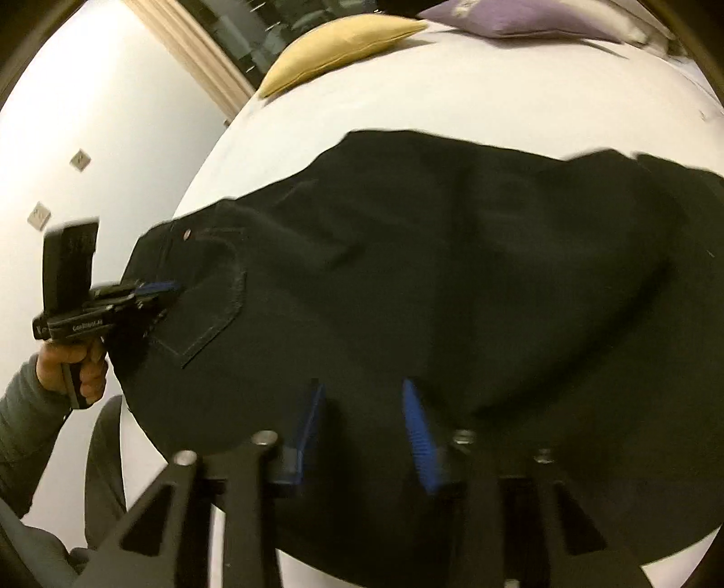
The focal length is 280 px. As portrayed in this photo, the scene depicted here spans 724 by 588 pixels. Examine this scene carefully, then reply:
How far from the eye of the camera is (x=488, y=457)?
67 millimetres

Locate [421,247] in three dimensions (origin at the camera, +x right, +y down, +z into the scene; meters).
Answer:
(0.032, -0.037, 0.146)

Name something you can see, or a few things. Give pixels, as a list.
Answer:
- back pocket (208, 308)
- pants (452, 271)

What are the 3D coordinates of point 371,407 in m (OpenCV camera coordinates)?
(0.004, 0.043, 0.125)

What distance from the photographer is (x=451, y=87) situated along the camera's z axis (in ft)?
0.857

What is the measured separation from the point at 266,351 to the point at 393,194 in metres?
0.122

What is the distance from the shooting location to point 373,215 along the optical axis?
0.535 feet

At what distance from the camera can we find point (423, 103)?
259 millimetres

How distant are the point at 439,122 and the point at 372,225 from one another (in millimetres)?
174

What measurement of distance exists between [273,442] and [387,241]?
0.395 ft

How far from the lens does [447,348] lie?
4.77 inches

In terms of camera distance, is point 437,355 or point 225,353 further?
point 225,353

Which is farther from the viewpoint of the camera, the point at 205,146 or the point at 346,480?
the point at 205,146

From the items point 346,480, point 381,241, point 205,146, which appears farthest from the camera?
point 205,146

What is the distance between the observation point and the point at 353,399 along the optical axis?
13.0cm

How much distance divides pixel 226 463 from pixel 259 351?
0.331ft

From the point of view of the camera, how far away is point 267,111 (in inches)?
18.79

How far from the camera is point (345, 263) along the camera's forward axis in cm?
16.0
